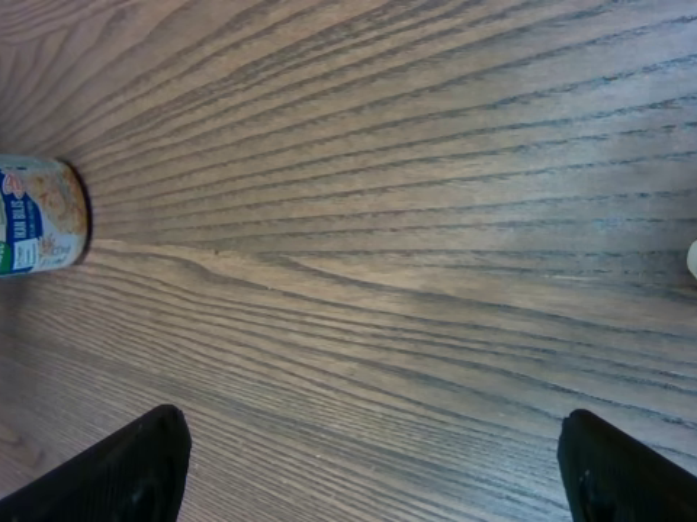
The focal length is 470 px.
the bottle offset from gripper (L/R): left by 19 cm
fingers to the bottle forward along the gripper's pointing direction: 15 cm
